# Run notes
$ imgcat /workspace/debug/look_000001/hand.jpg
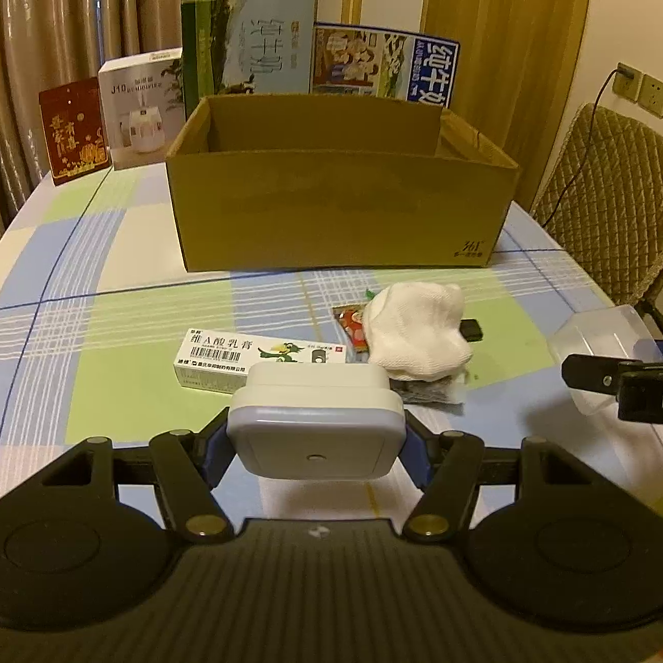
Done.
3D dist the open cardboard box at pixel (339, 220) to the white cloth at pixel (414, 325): 13.5 cm
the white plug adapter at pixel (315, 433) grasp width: 5.7 cm
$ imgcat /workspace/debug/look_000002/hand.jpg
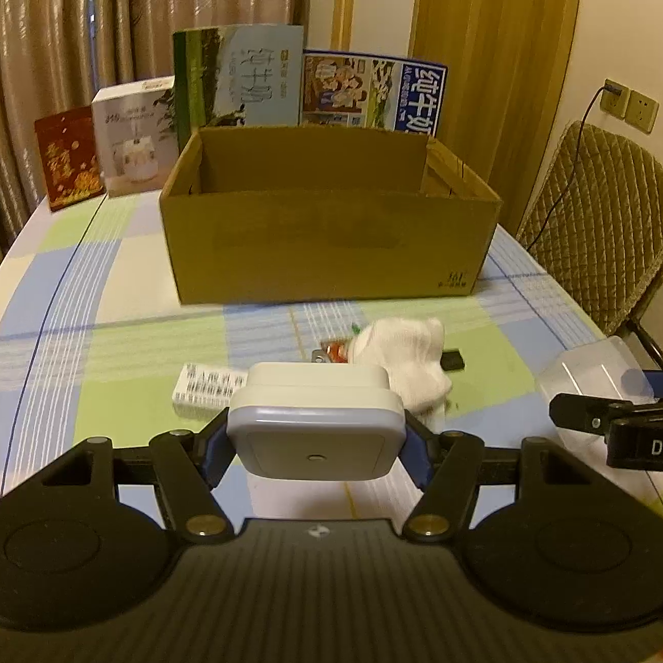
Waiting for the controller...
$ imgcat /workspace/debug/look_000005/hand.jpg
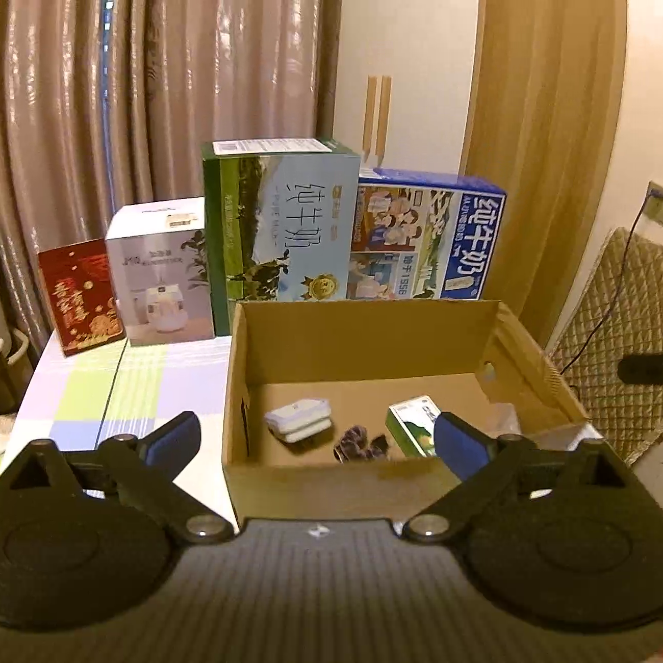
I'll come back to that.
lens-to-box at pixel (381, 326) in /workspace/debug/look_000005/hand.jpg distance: 45.4 cm
